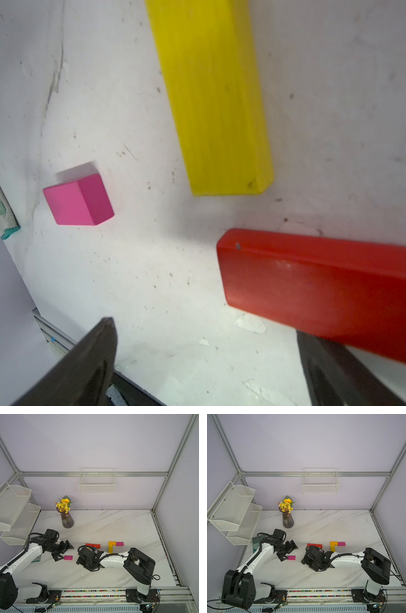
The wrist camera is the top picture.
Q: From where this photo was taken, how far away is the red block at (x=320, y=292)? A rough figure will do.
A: 71mm.
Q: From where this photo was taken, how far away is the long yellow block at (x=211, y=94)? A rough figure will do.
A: 69mm.
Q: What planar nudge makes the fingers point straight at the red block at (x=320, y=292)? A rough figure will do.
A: Right 36mm and up 31mm.
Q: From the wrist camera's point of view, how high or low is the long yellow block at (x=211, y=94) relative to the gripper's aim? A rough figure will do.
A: Up 83mm.
